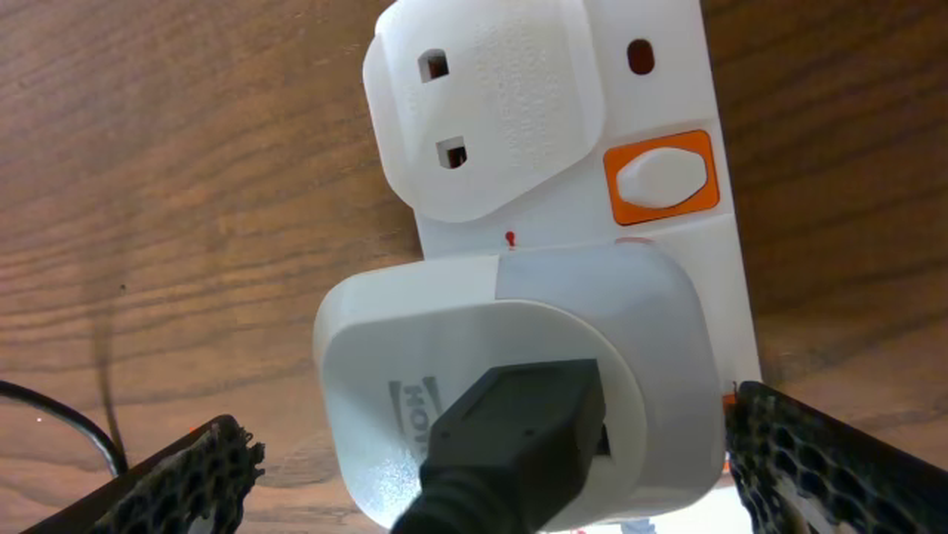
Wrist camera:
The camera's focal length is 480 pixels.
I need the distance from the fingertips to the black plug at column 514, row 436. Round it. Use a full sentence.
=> Measured from the fingertips, the black plug at column 514, row 436 is 5cm away.
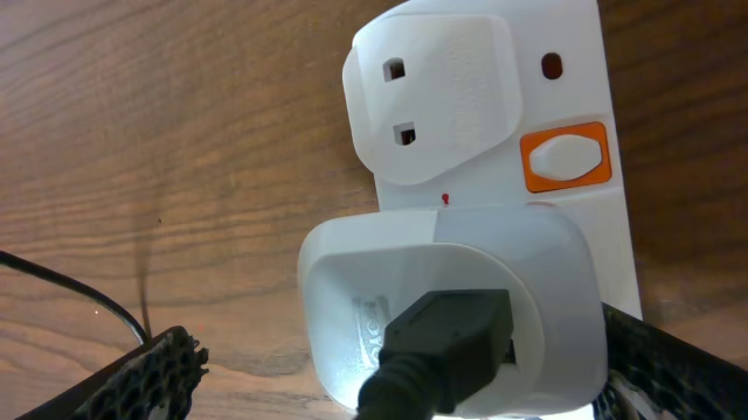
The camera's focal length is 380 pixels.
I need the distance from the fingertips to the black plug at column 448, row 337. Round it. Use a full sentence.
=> Measured from the fingertips, the black plug at column 448, row 337 is 5cm away.
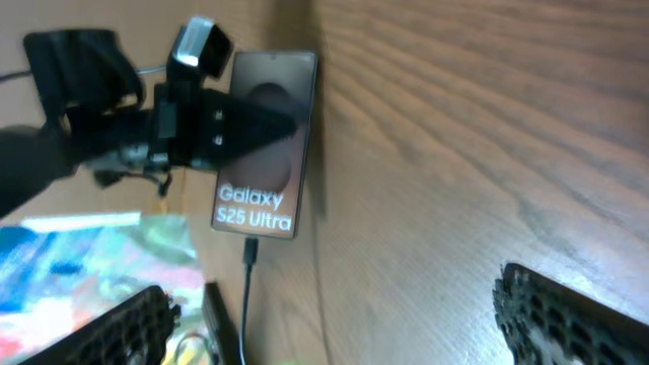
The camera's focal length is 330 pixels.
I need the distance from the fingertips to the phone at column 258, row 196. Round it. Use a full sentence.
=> Measured from the fingertips, the phone at column 258, row 196 is 19cm away.
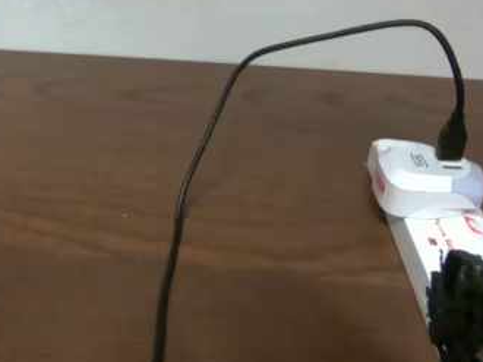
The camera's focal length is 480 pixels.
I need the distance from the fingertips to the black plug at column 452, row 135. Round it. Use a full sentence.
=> Measured from the fingertips, the black plug at column 452, row 135 is 30cm away.
